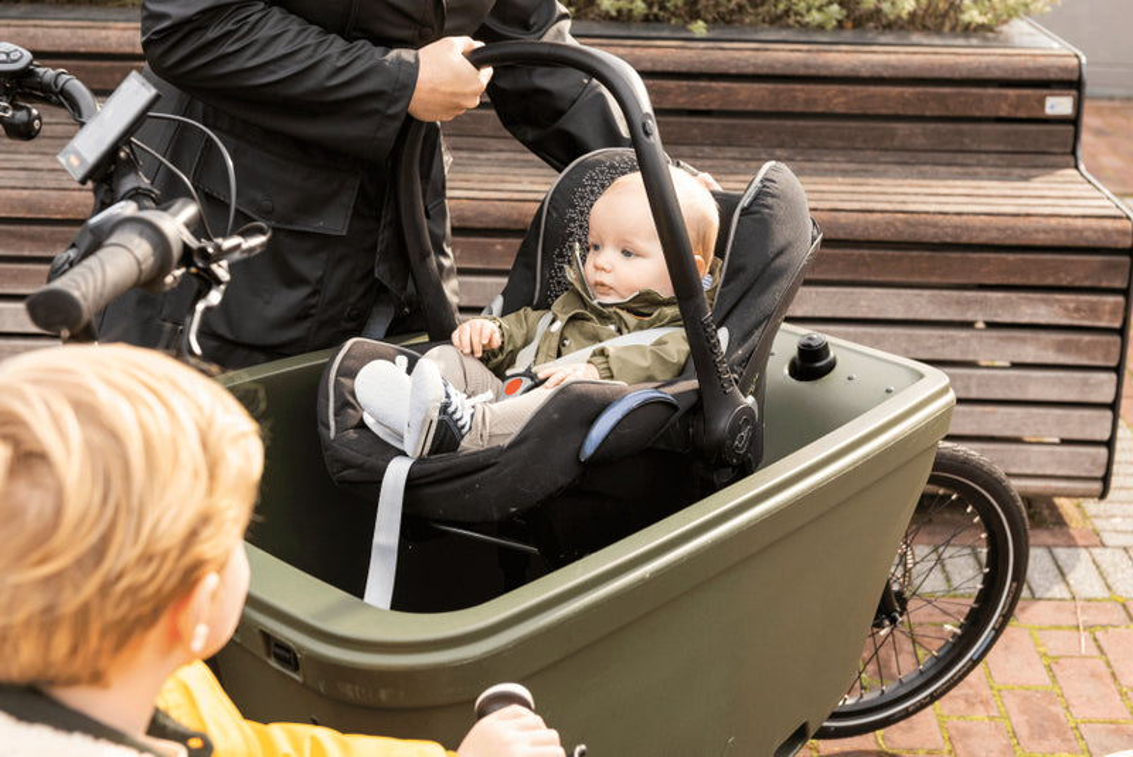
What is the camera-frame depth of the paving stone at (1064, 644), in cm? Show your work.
Edge pixels: (1039, 643), (1095, 642)
Real span parallel to the image plane ~ 13.9 cm
Span in pixels = sqrt((1095 - 1039)**2 + (643 - 642)**2) = 56 px
Focal length ~ 1210 px
Distance from the camera = focal length * real span / span in pixels = 1210 * 13.9 / 56 = 300.3 cm
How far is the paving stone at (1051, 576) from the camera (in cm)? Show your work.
Edge pixels: (1047, 547), (1047, 599)
Real span parallel to the image plane ~ 13.9 cm
Span in pixels = 599 - 547 = 52 px
Distance from the camera = focal length * real span / span in pixels = 1210 * 13.9 / 52 = 323.4 cm
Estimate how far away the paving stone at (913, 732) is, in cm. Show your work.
Edge pixels: (883, 744), (937, 717)
Real span parallel to the image plane ~ 13.4 cm
Span in pixels = sqrt((937 - 883)**2 + (744 - 717)**2) = 60 px
Distance from the camera = focal length * real span / span in pixels = 1210 * 13.4 / 60 = 270.2 cm
